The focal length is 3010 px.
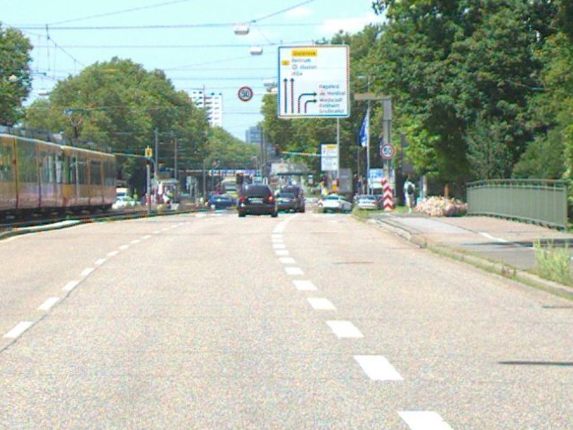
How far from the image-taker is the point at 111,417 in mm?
18616

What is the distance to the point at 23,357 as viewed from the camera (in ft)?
79.5

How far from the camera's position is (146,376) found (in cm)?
2218

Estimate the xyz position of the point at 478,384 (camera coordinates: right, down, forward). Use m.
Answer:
(1.37, 1.21, 21.48)

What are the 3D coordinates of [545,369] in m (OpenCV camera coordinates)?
(1.99, 1.18, 23.16)

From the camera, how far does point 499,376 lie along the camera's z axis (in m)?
22.5

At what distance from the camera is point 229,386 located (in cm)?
2113

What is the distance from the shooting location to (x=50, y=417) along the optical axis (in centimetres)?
1862

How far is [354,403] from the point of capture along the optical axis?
19.7 meters

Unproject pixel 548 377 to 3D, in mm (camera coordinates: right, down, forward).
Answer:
(1927, 1190, 22148)

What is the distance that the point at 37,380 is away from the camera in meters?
21.9

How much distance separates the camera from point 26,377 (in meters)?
22.0
